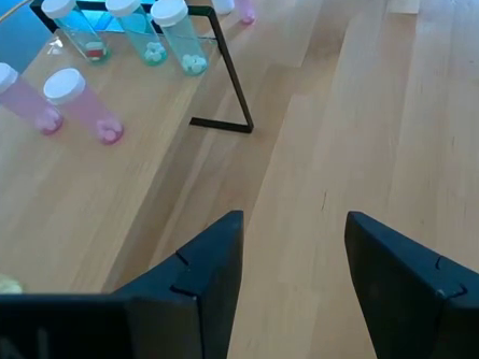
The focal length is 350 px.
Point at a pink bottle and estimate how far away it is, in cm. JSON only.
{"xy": [8, 89], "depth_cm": 25.7}
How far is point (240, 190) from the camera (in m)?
0.410
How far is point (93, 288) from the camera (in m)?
0.228
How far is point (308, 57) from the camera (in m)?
0.495
